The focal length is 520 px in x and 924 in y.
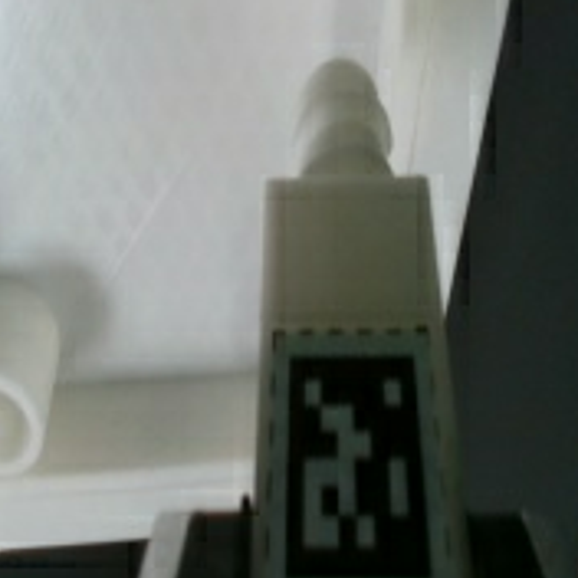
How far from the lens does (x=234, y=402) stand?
0.219 m

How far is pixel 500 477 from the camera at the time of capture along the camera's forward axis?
0.922 ft

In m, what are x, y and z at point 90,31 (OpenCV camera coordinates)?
(-0.060, -0.044, 0.160)

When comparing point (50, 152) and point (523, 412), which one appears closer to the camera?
point (50, 152)

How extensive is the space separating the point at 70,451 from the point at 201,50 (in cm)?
10.5

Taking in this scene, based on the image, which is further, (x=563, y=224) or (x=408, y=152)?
(x=563, y=224)

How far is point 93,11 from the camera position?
0.516 feet

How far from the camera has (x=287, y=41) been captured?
165mm

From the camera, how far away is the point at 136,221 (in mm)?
190

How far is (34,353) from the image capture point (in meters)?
0.190

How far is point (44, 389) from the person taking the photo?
193 mm

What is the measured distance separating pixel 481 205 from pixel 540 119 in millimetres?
28

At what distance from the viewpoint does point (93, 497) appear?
209 mm

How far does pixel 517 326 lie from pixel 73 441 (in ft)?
0.626

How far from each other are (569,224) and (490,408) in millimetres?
68

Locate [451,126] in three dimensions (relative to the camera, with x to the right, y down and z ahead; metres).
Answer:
(0.048, -0.027, 0.152)

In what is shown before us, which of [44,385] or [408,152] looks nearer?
[408,152]
